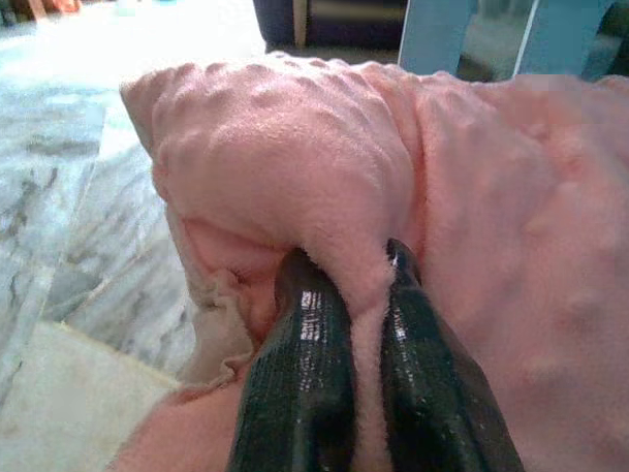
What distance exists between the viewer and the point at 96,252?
78.0cm

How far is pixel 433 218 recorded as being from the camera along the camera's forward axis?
0.356 ft

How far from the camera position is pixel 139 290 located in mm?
709

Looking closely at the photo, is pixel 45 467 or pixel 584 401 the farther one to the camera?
pixel 45 467

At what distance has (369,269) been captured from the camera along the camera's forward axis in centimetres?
7.1

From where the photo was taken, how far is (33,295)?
2.291 feet

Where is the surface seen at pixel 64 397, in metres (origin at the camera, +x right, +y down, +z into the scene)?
(-0.331, 0.214, 0.559)

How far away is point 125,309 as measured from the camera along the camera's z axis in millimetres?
677

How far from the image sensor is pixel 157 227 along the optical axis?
83.7 cm

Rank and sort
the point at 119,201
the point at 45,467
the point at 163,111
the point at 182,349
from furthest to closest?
1. the point at 119,201
2. the point at 182,349
3. the point at 45,467
4. the point at 163,111

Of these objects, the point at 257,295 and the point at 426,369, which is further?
the point at 257,295

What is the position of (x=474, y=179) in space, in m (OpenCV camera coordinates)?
(0.045, -0.016, 0.118)

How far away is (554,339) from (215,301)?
82 mm

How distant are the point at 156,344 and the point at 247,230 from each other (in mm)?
592

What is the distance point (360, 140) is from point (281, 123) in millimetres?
19

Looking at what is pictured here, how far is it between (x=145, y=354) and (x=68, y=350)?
114 millimetres

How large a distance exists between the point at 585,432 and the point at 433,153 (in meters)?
0.076

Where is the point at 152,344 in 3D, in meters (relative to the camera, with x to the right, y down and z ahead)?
(-0.240, 0.161, 0.625)

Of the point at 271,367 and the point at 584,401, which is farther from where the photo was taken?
the point at 584,401

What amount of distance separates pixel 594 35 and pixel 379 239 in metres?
0.328

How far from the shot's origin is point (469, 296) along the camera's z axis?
99mm

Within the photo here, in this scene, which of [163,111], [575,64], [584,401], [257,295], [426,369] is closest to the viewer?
[426,369]

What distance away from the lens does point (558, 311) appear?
9.5 cm
